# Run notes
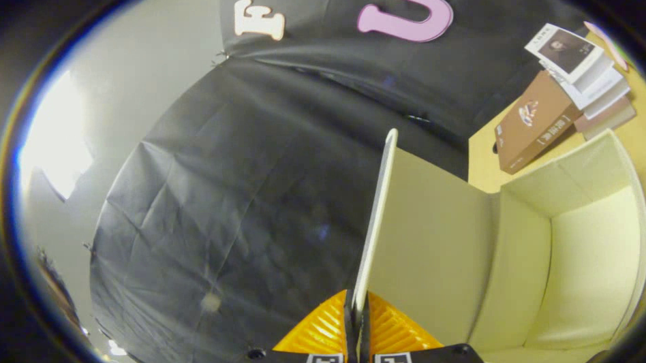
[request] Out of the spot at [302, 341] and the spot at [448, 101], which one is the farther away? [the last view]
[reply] The spot at [448, 101]
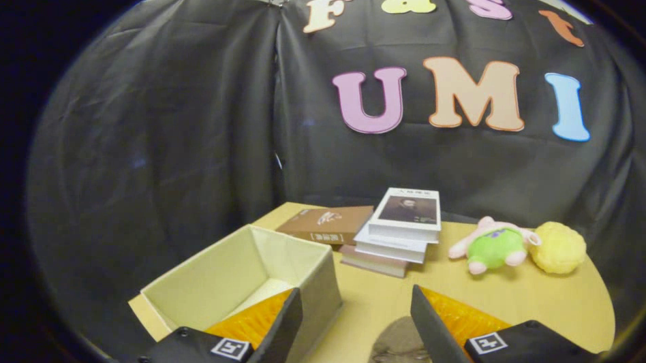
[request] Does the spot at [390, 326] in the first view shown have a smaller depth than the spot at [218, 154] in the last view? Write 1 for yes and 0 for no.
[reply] 1
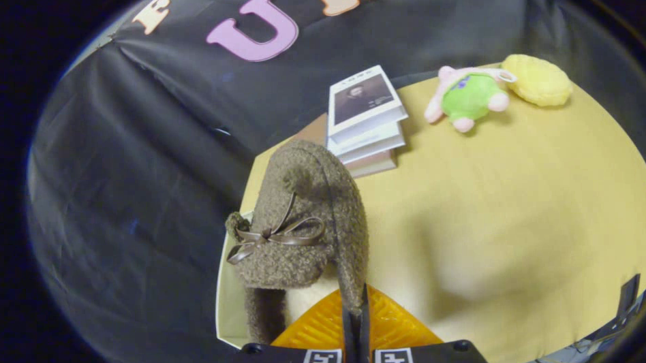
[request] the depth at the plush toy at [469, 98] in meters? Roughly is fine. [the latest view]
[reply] 0.34 metres
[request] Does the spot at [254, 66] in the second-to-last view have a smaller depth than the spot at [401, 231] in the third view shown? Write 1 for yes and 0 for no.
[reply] 0
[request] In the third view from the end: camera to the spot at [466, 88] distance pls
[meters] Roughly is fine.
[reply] 0.67 metres
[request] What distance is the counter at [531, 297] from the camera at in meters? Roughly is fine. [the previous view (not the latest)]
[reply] 0.25 metres
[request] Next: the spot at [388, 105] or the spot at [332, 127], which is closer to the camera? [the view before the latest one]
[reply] The spot at [388, 105]
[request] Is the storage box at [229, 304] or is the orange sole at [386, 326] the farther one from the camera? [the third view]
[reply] The storage box
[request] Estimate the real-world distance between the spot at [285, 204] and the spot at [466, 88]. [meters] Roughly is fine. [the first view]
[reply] 0.83 metres
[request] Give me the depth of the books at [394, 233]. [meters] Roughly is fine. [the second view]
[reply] 0.47 metres
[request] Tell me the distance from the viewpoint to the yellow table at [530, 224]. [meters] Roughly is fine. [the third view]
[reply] 0.23 metres
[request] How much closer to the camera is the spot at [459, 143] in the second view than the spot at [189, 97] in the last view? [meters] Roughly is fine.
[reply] 0.11 metres
